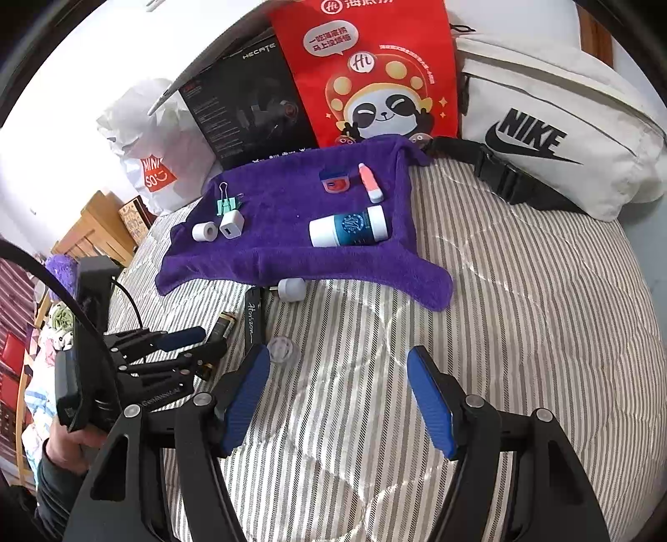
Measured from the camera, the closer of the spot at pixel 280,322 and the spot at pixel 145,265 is the spot at pixel 280,322.
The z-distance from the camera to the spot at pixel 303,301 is 25.2 cm.
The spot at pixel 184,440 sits 5.1 cm from the camera.
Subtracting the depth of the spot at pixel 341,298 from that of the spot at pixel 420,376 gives -15.3 cm.
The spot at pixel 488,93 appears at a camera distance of 22.3 cm.
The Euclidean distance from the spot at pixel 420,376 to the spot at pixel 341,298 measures 15.7 cm.
